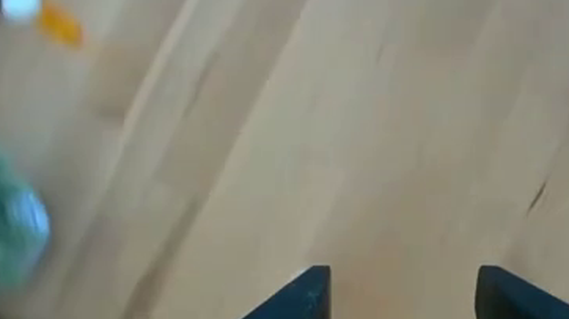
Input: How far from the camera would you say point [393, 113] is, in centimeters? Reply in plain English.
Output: From the viewpoint of this photo, point [393, 113] is 39.9 cm away.
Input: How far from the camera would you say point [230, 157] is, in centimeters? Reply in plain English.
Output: From the viewpoint of this photo, point [230, 157] is 40.8 cm away.
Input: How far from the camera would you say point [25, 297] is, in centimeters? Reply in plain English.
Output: From the viewpoint of this photo, point [25, 297] is 40.8 cm away.
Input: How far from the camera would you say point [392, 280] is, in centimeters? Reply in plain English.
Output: From the viewpoint of this photo, point [392, 280] is 37.8 cm away.
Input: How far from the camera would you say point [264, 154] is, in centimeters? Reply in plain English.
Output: From the viewpoint of this photo, point [264, 154] is 40.5 cm away.
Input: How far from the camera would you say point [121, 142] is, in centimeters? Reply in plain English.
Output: From the viewpoint of this photo, point [121, 142] is 41.9 cm away.
